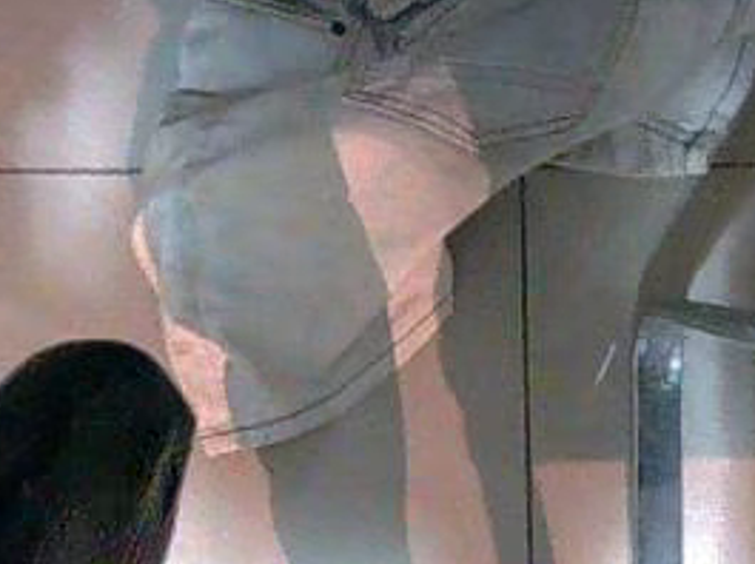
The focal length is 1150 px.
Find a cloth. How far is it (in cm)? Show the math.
Pixel: (403, 47)
Endpoints: (145, 182), (747, 89)
Span in pixels = √((747 - 145)² + (182 - 89)²) = 609 px
Physical span ≈ 33.0 cm
Distance = focal length · physical span / span in pixels = 1150 · 33.0 / 609 = 62.3 cm
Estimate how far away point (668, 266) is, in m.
0.658
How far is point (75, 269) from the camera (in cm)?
64.9
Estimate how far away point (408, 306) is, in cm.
62.3
